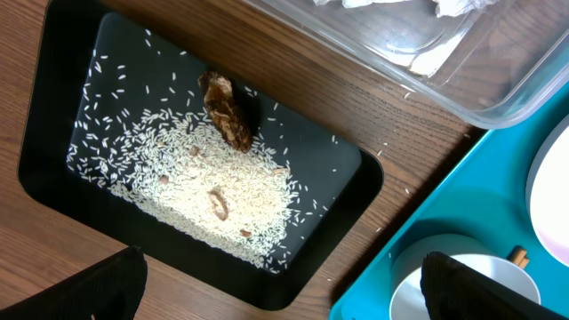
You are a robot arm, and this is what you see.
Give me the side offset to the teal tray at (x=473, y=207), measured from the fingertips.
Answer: 172 millimetres to the right
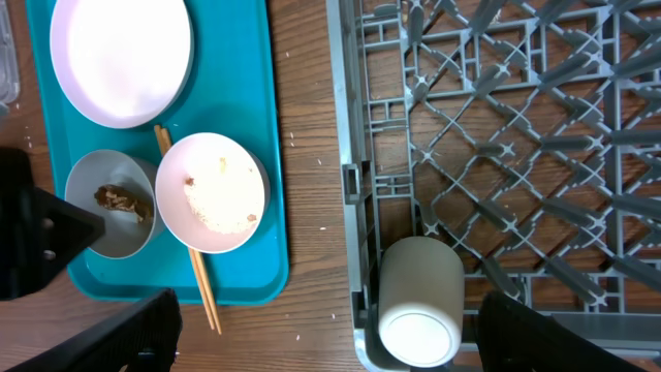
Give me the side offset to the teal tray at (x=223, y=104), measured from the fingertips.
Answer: 116 millimetres to the left
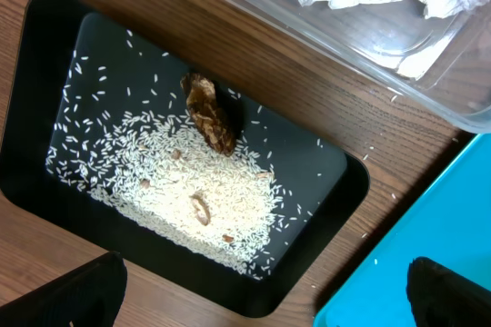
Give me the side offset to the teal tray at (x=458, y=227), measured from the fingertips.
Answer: 174 millimetres to the right
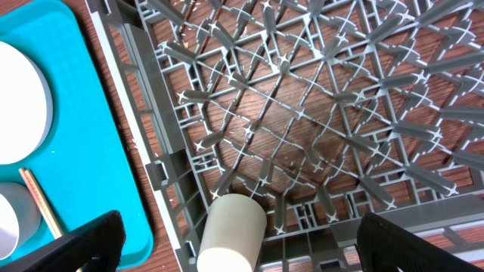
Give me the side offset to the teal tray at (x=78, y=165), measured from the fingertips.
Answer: 254 millimetres to the left
